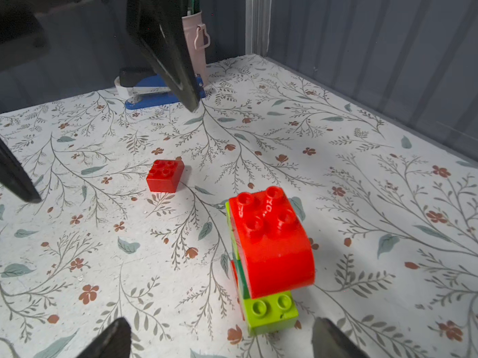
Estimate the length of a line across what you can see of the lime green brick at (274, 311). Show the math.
True span ≈ 3.2 cm
Edges: (245, 318), (296, 307)
Span in pixels = √((296 − 245)² + (318 − 307)²) = 52 px
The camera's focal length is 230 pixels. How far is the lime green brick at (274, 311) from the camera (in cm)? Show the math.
Distance from the camera = focal length × true span ÷ span in pixels = 230 × 3.2 ÷ 52 = 14.2 cm
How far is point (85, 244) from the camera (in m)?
0.23
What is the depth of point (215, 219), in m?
0.24
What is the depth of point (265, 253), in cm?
10.6
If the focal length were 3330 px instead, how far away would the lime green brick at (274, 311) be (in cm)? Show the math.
Distance from the camera = focal length × true span ÷ span in pixels = 3330 × 3.2 ÷ 52 = 204.9 cm
